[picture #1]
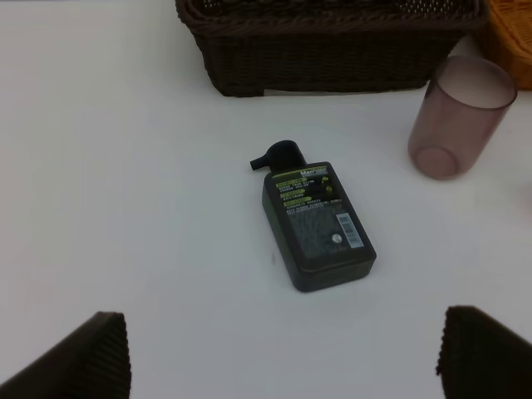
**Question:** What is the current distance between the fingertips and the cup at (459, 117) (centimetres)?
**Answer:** 34.0

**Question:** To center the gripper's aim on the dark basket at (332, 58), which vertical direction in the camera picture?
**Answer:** up

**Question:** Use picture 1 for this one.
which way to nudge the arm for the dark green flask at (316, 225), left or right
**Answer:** right

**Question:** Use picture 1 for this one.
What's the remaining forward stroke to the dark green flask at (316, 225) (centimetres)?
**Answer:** 25.3

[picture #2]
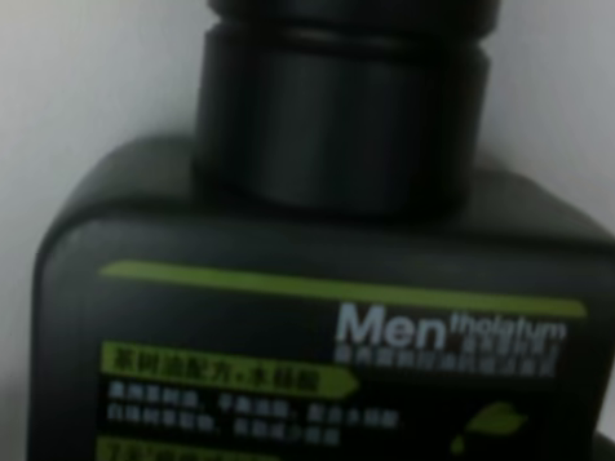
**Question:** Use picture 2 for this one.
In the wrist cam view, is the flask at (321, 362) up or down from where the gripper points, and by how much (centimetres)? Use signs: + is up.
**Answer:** 3.4

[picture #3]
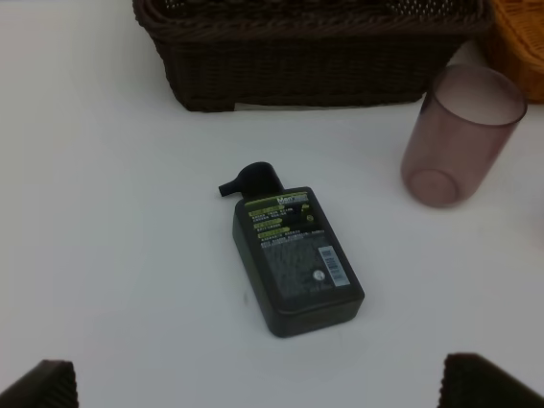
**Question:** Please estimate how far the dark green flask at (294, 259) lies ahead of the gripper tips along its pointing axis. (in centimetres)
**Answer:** 25.4

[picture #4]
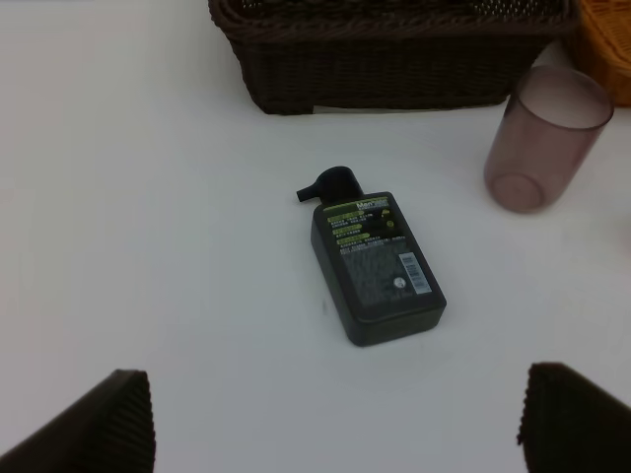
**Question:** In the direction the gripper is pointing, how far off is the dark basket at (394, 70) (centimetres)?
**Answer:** 40.9

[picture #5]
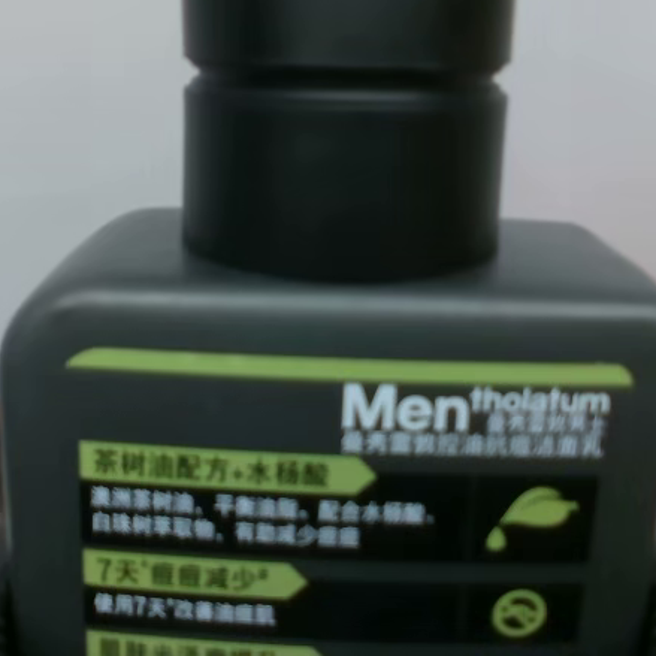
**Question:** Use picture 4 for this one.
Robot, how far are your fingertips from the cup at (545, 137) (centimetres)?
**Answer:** 33.8

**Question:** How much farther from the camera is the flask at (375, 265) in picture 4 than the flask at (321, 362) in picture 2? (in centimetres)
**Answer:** 31.8

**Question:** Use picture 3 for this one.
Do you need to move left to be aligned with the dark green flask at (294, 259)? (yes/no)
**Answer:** no

